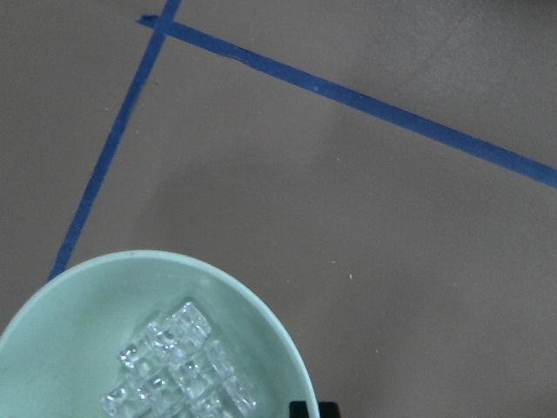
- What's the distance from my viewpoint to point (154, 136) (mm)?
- ~269 mm
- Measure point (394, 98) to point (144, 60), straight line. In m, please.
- ~0.166 m
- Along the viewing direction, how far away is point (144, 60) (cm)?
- ~27.0 cm
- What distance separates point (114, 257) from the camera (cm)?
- ~17.7 cm
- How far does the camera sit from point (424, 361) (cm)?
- ~24.2 cm
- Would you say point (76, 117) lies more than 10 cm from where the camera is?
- yes
